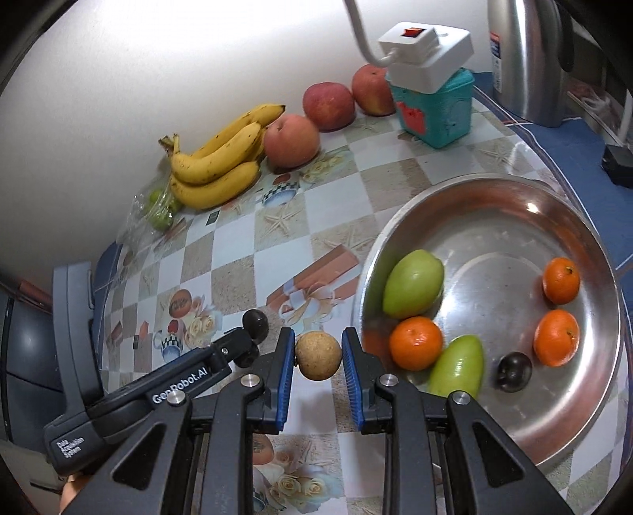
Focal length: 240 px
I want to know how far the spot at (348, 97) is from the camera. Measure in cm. Approximately 26.4 cm.
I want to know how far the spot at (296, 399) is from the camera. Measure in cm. Approximately 18.4 cm.
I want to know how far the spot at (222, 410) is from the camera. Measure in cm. Approximately 6.3 cm.
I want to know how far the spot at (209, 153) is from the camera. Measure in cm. Approximately 31.3 cm.
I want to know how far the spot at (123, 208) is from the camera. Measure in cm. Approximately 46.7 cm.
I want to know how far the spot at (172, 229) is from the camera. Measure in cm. Approximately 38.1 cm.
